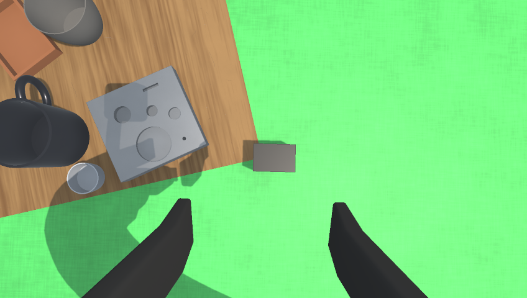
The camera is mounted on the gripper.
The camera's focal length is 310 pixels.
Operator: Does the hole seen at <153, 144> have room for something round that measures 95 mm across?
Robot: no
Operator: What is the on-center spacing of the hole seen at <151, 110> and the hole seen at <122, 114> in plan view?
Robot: about 40 mm
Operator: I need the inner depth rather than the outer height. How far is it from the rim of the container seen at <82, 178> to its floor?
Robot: about 19 mm
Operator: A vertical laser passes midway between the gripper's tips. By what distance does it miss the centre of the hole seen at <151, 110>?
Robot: about 173 mm
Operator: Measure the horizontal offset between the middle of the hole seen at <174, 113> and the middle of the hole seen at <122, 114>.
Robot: about 70 mm
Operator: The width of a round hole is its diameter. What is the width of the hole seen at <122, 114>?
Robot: about 23 mm
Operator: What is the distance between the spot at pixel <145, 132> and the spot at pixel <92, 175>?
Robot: about 99 mm
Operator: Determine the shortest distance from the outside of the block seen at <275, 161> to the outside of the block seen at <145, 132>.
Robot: about 63 mm
